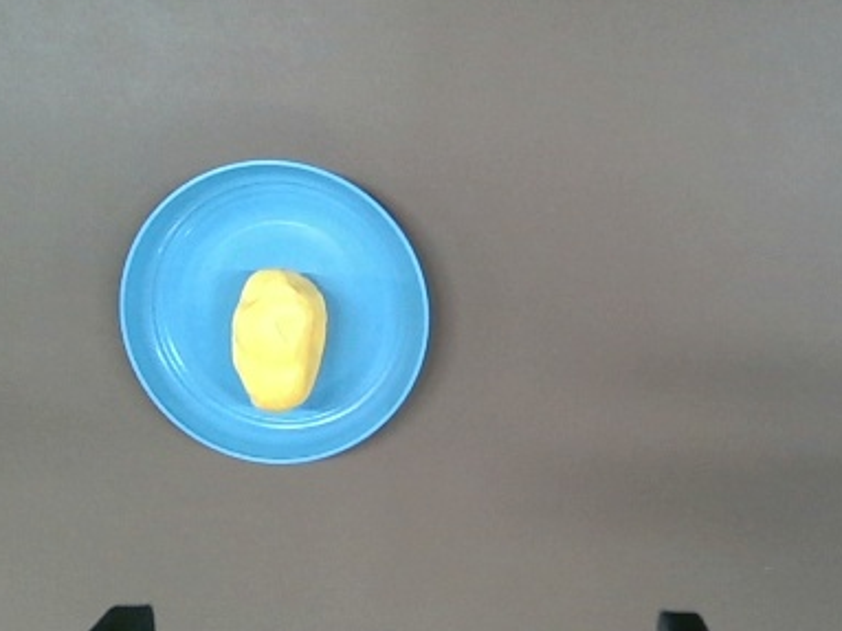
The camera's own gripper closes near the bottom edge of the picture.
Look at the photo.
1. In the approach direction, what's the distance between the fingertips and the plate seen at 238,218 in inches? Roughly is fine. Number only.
16
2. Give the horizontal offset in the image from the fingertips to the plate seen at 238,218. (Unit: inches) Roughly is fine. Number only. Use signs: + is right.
-5
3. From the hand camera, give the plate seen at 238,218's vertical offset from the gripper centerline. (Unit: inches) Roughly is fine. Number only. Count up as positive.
3
